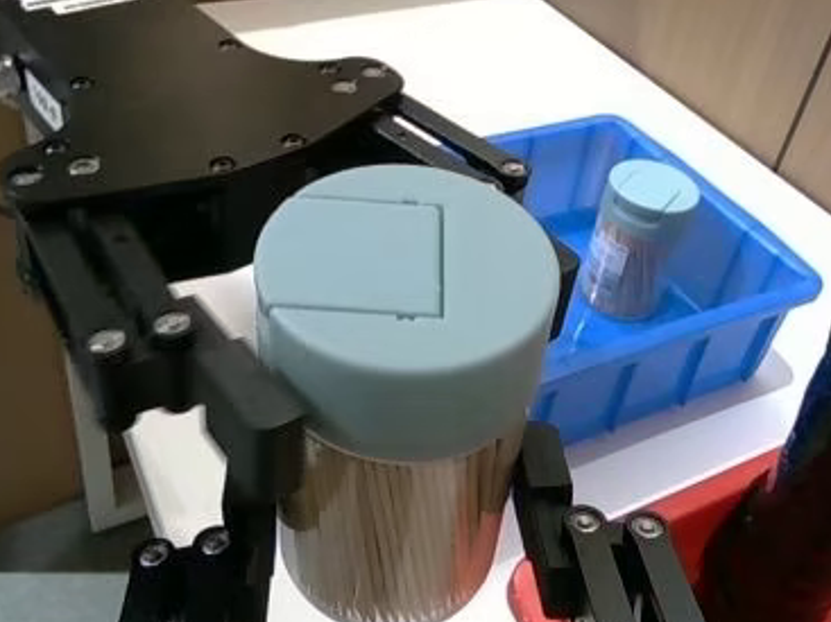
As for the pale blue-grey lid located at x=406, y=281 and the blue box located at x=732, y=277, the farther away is the blue box.
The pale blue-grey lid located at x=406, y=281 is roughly 4cm across.
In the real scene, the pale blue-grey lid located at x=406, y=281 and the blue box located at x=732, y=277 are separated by 42cm, point to point.
